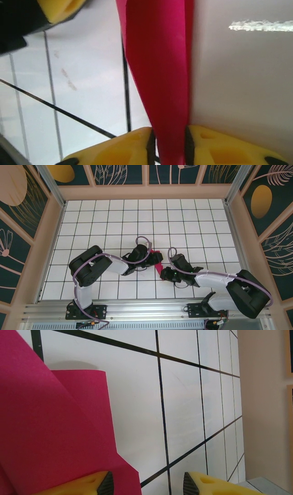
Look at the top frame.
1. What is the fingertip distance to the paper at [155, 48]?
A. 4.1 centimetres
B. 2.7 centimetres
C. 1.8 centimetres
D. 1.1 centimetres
A
